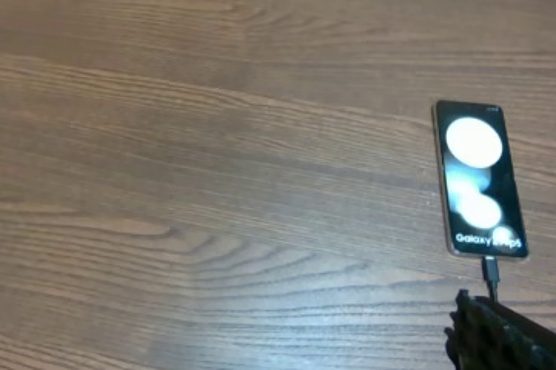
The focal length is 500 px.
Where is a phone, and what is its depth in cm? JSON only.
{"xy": [484, 221], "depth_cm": 47.2}
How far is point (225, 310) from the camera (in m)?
0.436
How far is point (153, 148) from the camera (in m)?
0.511
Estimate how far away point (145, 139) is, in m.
0.516
